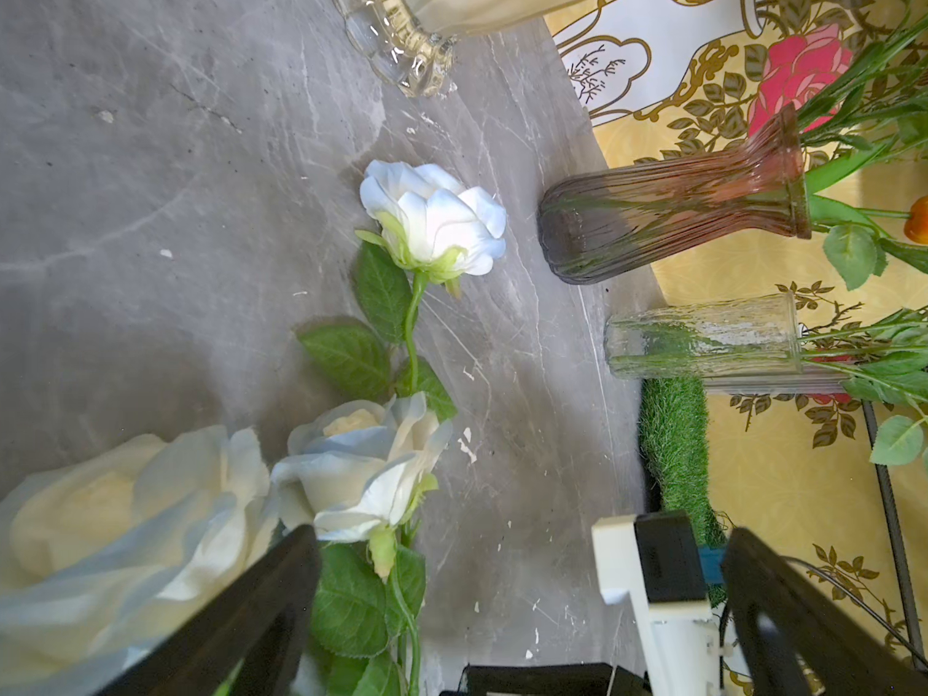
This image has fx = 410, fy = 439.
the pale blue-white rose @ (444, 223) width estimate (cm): 5.7
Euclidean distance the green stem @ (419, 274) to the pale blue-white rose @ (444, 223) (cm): 3.5
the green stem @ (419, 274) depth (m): 0.242
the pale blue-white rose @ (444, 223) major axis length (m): 0.088
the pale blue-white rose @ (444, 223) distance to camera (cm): 22.4
